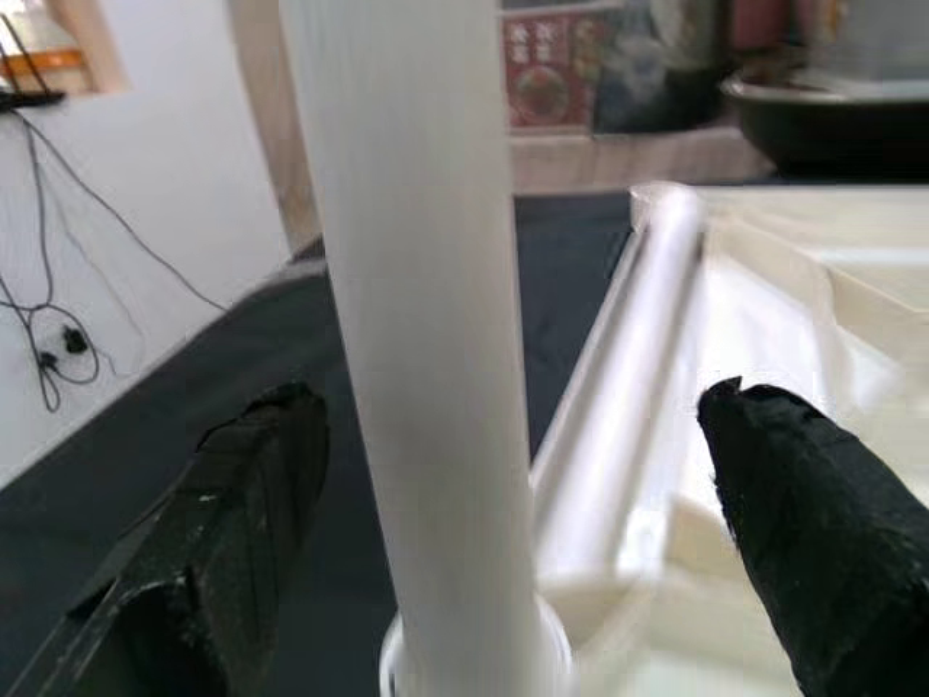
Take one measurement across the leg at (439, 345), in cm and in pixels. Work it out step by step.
Physical size ~ 3.0 cm
Edge pixels: (347, 354), (520, 338)
Apparent size = sqrt((520 - 347)**2 + (354 - 338)**2) = 174 px
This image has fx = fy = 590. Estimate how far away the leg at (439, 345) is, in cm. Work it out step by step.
Distance from the camera = focal length * physical size / apparent size = 590 * 3.0 / 174 = 10.2 cm
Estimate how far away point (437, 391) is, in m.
0.096
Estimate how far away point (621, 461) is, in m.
0.236
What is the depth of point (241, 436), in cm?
8.0
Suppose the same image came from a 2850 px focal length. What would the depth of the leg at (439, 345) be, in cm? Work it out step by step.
Distance from the camera = focal length * physical size / apparent size = 2850 * 3.0 / 174 = 49.1 cm
